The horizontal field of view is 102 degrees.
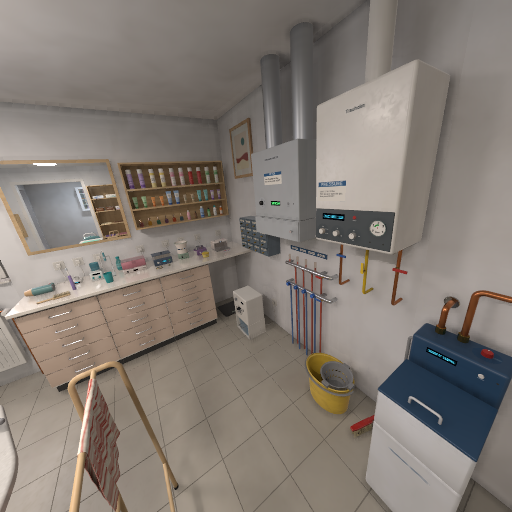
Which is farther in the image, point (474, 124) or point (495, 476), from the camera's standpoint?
point (495, 476)

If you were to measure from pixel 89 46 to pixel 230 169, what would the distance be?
1.534 meters

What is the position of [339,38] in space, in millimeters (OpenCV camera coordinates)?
(464, -1208, 1141)

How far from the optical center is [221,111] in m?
2.262

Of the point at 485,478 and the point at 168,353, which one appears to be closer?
the point at 485,478

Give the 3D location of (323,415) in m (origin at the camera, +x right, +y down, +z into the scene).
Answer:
(0.493, 1.164, 1.499)

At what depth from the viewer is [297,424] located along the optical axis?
1458mm

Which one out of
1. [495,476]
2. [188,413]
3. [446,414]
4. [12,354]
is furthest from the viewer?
[12,354]

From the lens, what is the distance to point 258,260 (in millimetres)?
2515

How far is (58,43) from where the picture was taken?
3.565 feet

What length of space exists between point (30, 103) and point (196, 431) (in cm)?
290.4

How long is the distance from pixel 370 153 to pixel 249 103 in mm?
1543

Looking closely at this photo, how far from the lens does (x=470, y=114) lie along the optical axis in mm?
812

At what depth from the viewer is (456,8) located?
2.547 feet

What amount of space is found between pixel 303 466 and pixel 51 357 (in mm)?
2117

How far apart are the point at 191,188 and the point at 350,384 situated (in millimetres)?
2507

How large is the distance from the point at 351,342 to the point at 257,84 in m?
2.250

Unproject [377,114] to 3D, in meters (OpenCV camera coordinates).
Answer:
(0.484, -0.564, 0.819)

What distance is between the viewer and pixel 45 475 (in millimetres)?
1311

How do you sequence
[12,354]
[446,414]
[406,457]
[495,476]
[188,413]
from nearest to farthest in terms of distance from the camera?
[446,414] < [406,457] < [495,476] < [188,413] < [12,354]

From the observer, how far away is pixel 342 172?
3.290 feet

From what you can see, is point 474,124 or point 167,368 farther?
point 167,368

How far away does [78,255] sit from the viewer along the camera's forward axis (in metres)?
2.095
